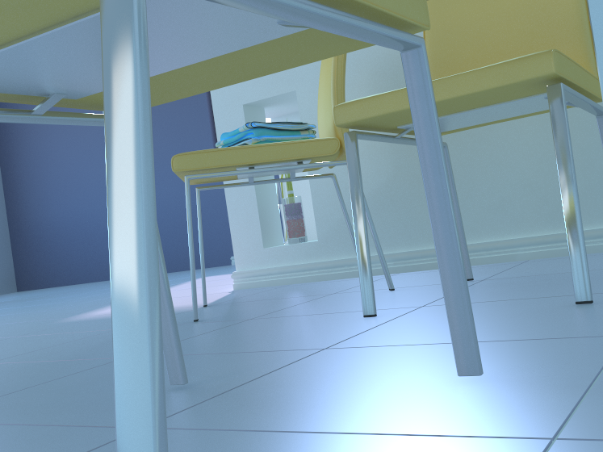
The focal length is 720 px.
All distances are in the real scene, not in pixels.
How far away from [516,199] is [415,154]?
1.06 ft

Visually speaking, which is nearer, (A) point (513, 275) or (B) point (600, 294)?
(B) point (600, 294)

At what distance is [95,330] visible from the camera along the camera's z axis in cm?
176

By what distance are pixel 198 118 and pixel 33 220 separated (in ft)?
6.86

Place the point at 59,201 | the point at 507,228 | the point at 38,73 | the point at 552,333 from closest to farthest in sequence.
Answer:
1. the point at 38,73
2. the point at 552,333
3. the point at 507,228
4. the point at 59,201

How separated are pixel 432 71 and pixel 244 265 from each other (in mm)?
1137

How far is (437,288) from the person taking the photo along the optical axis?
5.13ft

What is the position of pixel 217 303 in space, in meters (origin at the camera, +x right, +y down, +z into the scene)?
(-0.24, 0.22, 2.04)

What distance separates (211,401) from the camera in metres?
0.77

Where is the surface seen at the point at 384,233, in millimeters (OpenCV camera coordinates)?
(253, 23, 2176)

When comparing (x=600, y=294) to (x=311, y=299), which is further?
(x=311, y=299)

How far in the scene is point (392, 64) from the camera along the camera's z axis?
2.12m

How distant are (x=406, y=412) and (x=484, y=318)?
18.9 inches

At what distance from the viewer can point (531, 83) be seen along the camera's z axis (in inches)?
42.7

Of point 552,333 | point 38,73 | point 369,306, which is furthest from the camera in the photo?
point 369,306

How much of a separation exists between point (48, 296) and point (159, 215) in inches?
54.4

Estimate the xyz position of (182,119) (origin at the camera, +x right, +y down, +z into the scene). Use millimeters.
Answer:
(-898, -810, 5418)

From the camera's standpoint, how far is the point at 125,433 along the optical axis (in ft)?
1.02

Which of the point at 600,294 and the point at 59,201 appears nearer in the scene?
the point at 600,294

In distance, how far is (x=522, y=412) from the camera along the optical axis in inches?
22.1

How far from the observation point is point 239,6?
441 mm

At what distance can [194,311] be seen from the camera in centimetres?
160

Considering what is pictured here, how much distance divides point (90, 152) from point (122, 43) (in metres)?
5.90
